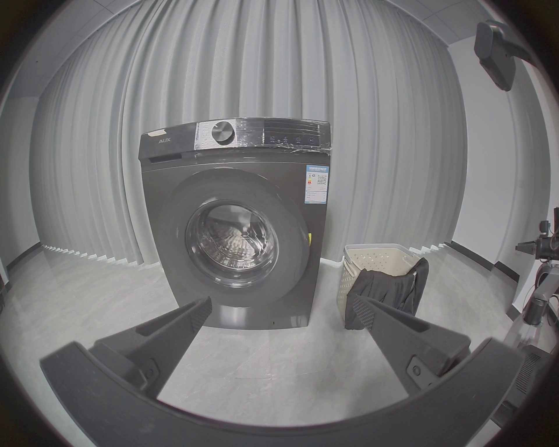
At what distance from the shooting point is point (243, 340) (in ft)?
1.875

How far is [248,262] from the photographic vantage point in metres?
0.546

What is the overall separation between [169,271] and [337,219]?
1.049 meters

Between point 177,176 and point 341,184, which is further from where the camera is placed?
point 341,184

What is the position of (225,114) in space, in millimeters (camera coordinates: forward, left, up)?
(745, 316, 640)

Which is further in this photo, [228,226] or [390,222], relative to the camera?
[390,222]

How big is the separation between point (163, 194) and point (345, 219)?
1062mm

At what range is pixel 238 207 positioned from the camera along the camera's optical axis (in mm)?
440

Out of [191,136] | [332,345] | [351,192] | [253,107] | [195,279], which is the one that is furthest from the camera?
[351,192]

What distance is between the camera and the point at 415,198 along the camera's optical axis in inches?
43.02

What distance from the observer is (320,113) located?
2.627ft

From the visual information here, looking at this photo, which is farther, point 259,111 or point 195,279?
point 259,111

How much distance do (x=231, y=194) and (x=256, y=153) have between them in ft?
0.418

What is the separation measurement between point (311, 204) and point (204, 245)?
41.3 centimetres

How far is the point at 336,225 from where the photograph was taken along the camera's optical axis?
42.94 inches

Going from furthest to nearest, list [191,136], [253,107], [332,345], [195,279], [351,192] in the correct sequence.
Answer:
[351,192] → [253,107] → [332,345] → [195,279] → [191,136]

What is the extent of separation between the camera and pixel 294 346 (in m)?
0.551

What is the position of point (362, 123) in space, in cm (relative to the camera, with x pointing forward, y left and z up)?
(86.9, -58.6, 70.3)

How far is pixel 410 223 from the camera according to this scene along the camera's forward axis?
45.90 inches

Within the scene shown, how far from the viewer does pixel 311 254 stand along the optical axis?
494mm

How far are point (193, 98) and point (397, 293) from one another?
1473 mm

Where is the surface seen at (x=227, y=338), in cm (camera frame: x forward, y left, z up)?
(56.8, 23.6, -52.8)

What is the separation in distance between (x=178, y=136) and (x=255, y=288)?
1.747 ft
